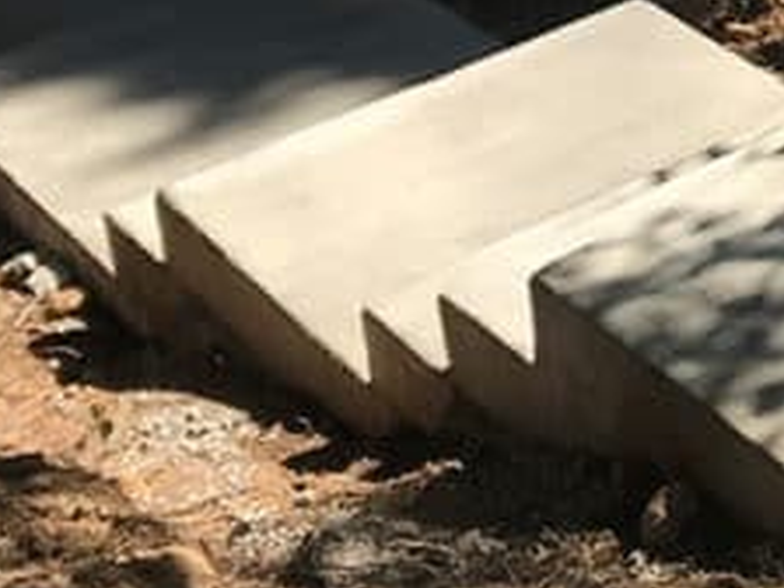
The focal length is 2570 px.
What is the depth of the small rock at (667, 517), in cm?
493.4
